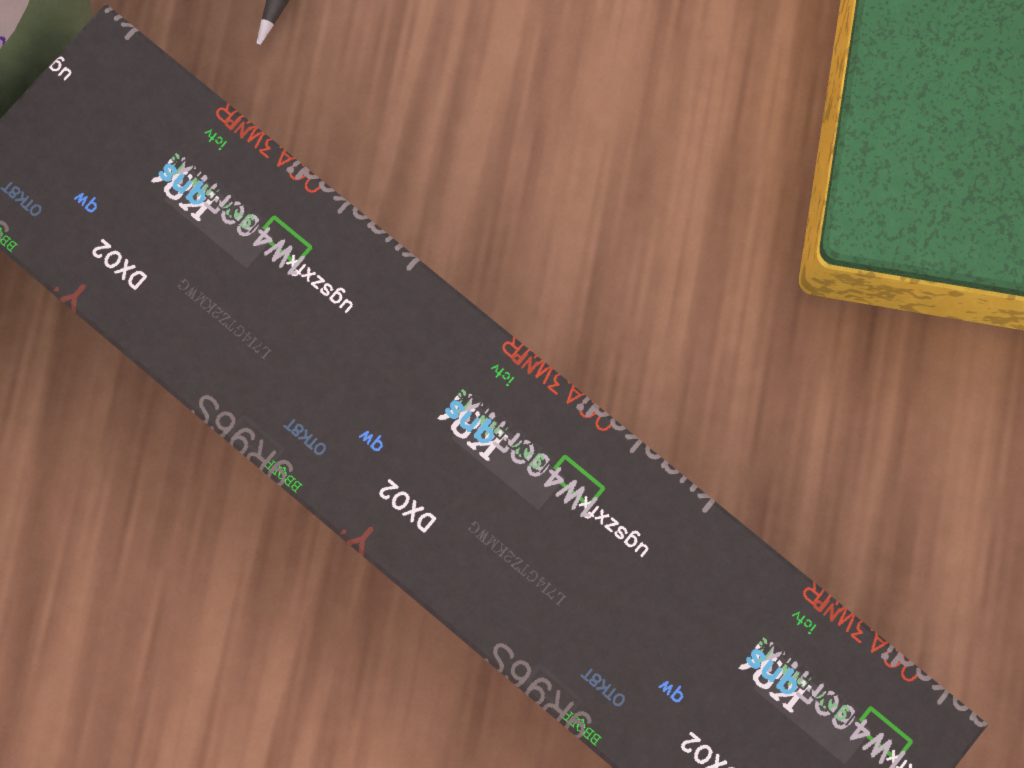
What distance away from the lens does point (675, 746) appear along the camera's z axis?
29.9 cm

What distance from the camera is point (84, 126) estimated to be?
318mm

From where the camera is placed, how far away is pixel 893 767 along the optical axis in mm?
298

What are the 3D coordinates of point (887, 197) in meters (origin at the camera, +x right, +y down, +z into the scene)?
(0.068, -0.034, 0.320)

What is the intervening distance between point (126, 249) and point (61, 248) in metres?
0.01

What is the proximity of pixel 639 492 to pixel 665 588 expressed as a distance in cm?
1.7

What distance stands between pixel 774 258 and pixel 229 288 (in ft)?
0.36

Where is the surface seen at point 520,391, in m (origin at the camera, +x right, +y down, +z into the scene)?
(0.001, 0.001, 0.310)

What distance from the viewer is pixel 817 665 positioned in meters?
0.30

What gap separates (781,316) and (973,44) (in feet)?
0.21

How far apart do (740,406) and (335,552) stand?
0.08 metres

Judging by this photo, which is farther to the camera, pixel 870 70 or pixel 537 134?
pixel 537 134

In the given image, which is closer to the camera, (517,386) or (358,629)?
(517,386)

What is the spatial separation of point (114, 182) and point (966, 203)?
0.501ft

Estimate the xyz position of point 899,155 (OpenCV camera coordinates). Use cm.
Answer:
(7.0, -4.1, 32.1)

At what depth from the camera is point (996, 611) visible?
13.35 inches

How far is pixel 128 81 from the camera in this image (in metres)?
0.32

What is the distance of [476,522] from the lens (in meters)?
0.31

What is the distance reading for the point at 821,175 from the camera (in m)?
0.34

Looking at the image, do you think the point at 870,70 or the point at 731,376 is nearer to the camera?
the point at 870,70

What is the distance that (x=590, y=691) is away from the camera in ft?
0.99
